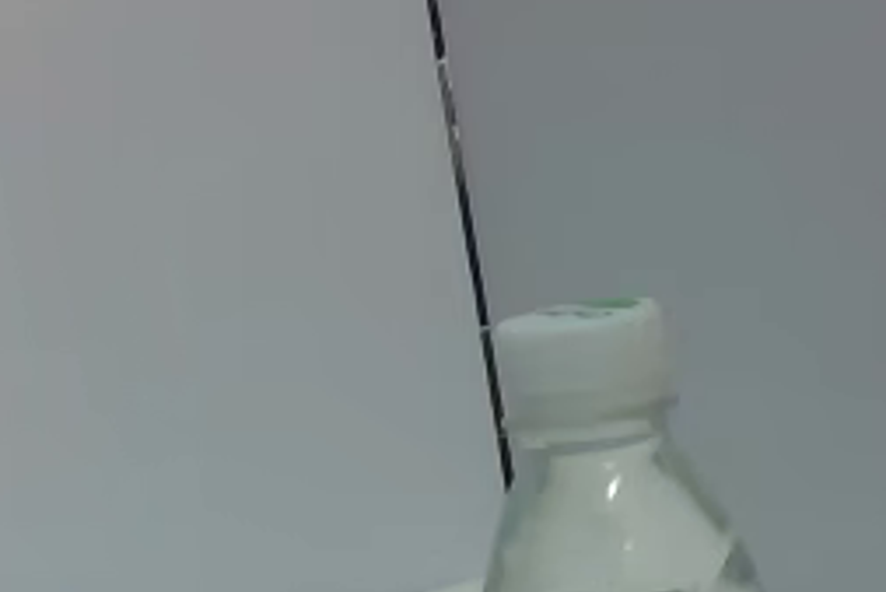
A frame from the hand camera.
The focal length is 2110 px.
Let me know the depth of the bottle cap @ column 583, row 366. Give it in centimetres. 37.4 centimetres
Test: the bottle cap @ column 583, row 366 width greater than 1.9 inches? nope
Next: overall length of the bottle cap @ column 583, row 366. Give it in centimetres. 3.1 centimetres
